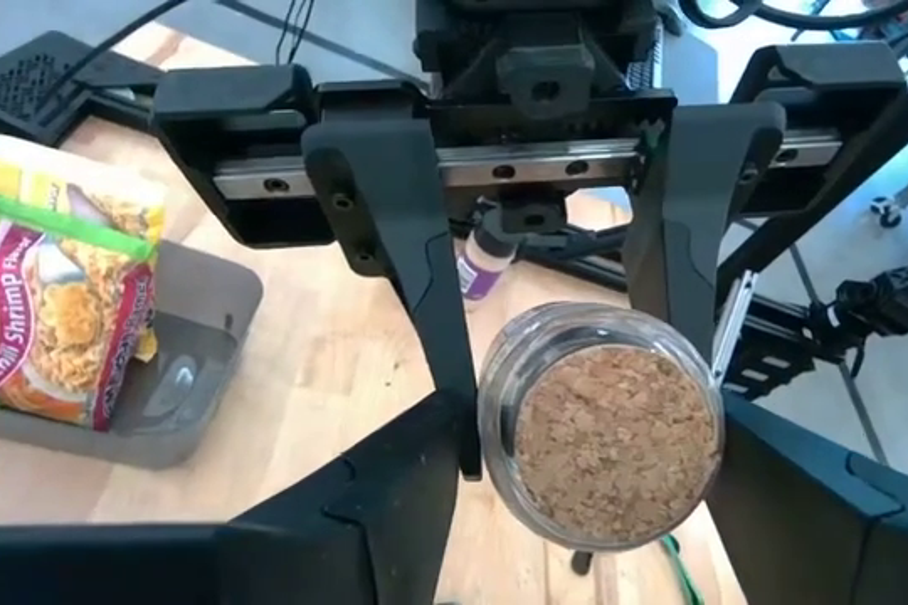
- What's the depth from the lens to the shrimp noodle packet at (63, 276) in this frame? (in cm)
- About 32.1cm.
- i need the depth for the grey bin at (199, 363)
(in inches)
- About 16.9in.
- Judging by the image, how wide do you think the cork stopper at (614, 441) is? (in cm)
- About 3.2cm.
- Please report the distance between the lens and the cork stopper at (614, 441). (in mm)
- About 81mm.
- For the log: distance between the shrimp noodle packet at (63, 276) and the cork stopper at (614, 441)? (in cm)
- About 37.7cm.
